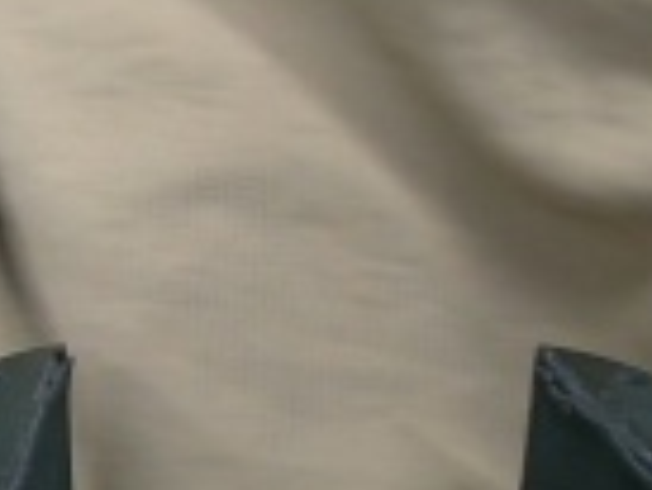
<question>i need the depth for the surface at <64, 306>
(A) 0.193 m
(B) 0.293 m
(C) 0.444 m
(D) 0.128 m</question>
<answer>D</answer>
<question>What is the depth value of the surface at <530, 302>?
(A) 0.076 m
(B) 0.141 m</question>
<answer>B</answer>
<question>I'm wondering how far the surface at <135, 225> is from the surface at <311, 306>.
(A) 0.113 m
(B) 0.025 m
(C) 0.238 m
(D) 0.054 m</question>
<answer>B</answer>
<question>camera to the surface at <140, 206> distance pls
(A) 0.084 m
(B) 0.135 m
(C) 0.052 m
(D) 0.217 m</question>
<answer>B</answer>
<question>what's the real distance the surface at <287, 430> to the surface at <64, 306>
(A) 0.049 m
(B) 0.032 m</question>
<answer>B</answer>
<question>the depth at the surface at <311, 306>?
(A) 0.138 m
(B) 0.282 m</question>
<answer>A</answer>
